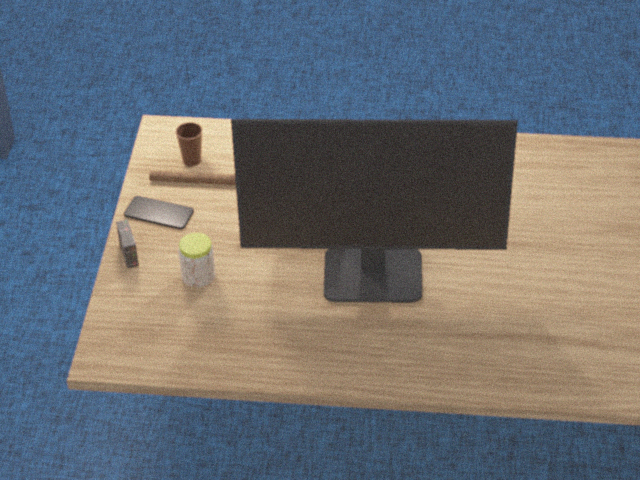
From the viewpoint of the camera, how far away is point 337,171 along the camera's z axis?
10.638ft

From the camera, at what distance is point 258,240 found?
3388 millimetres

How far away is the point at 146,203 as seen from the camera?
11.937ft

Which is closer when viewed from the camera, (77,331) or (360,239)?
(360,239)

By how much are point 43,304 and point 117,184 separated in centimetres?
54.9

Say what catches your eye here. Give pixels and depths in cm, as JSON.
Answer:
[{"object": "cup", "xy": [190, 142], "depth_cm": 368.0}, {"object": "phone", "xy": [159, 212], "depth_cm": 361.5}]

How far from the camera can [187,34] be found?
214.46 inches

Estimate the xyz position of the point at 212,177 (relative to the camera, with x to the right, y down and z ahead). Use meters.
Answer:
(-0.257, -0.149, 3.678)

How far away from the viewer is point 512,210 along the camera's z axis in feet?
11.836

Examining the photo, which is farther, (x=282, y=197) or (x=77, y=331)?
(x=77, y=331)

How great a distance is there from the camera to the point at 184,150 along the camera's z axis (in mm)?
3705

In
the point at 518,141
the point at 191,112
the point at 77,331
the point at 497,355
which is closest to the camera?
the point at 497,355

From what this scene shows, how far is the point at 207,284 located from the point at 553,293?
769 mm

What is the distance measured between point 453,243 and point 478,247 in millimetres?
57

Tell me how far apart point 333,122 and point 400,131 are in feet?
0.456

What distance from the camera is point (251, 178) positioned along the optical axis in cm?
326.3

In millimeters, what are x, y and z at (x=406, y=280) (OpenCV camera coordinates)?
(193, 90, 3434)

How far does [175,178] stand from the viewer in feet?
12.090
